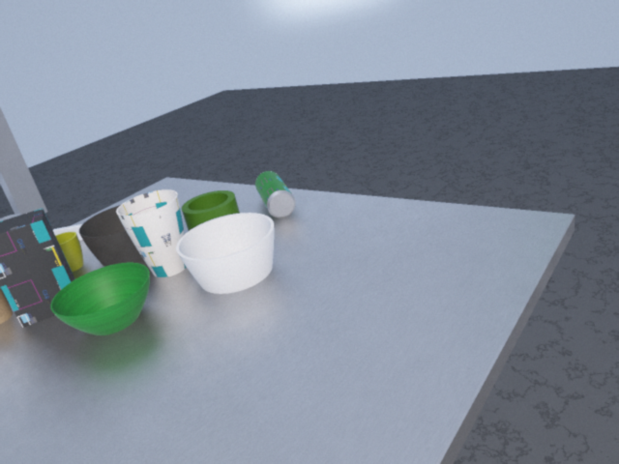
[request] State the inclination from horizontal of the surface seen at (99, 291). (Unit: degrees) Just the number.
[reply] 58
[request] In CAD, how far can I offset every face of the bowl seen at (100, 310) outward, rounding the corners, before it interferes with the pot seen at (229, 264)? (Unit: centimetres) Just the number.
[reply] 4.7
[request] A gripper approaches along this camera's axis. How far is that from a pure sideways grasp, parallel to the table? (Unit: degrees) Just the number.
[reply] 26
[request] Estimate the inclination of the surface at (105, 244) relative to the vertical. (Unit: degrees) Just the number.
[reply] 7
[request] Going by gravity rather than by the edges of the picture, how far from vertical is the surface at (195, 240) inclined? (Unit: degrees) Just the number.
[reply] 13
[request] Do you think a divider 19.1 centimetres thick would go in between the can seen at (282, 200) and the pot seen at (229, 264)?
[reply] no
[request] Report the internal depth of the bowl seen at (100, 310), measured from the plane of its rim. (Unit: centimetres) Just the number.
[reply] 5.1
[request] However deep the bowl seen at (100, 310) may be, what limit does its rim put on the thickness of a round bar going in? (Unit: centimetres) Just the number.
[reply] 13.1
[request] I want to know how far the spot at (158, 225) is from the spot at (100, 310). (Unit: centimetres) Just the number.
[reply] 16.6
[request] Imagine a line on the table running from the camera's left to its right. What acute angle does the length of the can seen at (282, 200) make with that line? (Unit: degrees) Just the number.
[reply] 75
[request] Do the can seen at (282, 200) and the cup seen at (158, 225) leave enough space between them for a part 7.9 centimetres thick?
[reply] yes
